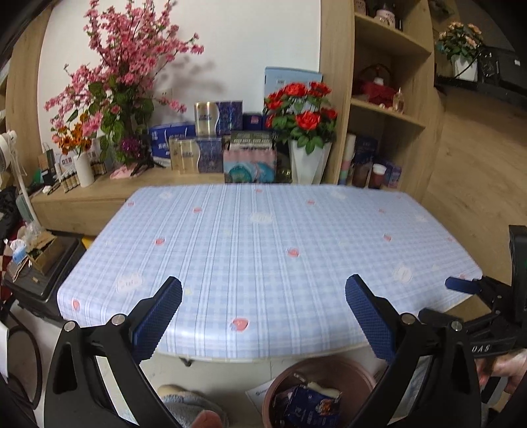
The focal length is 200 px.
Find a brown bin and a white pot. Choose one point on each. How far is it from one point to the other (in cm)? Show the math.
Brown bin: pixel (345, 375), depth ≈ 38.0 cm
White pot: pixel (308, 168), depth ≈ 76.4 cm
Difference in the image plane ≈ 60.6 cm
Depth difference = 76.4 - 38.0 = 38.4 cm
Straight-line distance = √(difference in the image plane² + depth difference²) = √(60.6² + 38.4²) = 71.7 cm
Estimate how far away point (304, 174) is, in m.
0.79
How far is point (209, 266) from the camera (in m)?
0.41
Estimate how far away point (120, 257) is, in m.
0.40
